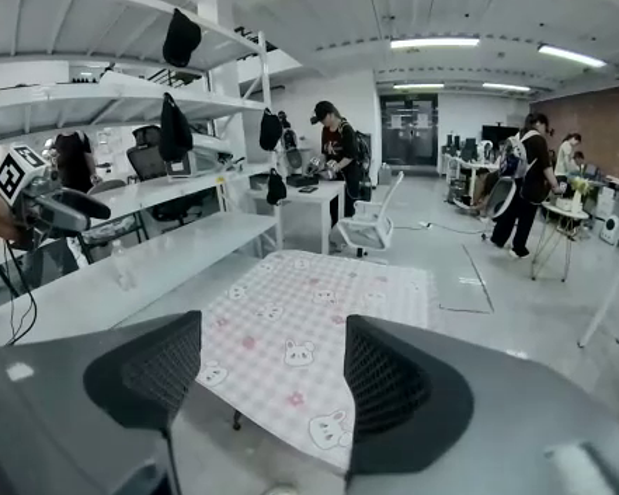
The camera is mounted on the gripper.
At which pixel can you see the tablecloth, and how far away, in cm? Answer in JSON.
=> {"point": [308, 331], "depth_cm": 59.8}
